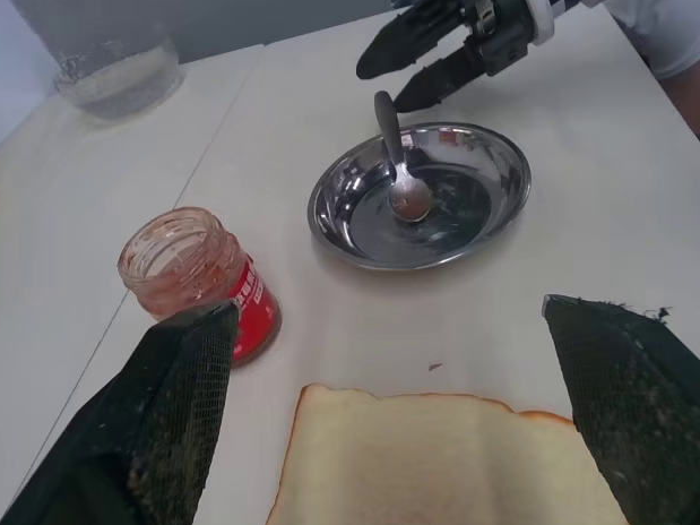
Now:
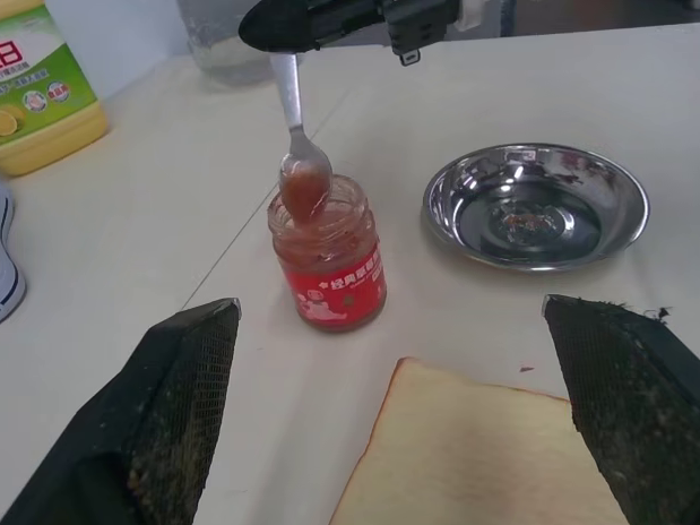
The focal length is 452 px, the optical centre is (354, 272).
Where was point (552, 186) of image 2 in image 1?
[438, 167]
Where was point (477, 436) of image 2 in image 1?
[389, 456]
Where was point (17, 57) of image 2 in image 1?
out of view
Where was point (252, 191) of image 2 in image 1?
hidden
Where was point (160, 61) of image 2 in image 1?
[33, 105]
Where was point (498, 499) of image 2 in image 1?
[417, 522]
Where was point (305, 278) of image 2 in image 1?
hidden
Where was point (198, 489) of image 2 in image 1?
on the gripper
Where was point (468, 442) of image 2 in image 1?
[381, 466]
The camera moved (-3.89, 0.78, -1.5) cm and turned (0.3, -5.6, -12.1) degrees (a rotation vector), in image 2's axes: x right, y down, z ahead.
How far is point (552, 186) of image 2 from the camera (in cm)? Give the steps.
In image 1: (438, 167)
Lens distortion: small
With the camera's turn undone = (438, 167) rotated by (-0.3, 5.6, 12.1) degrees = (505, 192)
Parallax in x = 505 - 552 = -47 px
Pixels from centre = 505 - 354 = 151 px
Depth = (focal length * move right - pixels from centre * move ahead) / parallax = (452 * (-3.89) - 151 * (-1.5)) / (-47) = (-1758.28 - (-226.5)) / (-47) = -1531.78 / (-47) = 32.6 cm
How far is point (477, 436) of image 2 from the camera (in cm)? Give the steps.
In image 1: (389, 456)
Lens distortion: small
With the camera's turn undone = (389, 456) rotated by (-0.3, 5.6, 12.1) degrees = (393, 468)
Parallax in x = 393 - 477 = -84 px
Pixels from centre = 393 - 354 = 39 px
Depth = (focal length * move right - pixels from centre * move ahead) / parallax = (452 * (-3.89) - 39 * (-1.5)) / (-84) = (-1758.28 - (-58.5)) / (-84) = -1699.78 / (-84) = 20.2 cm
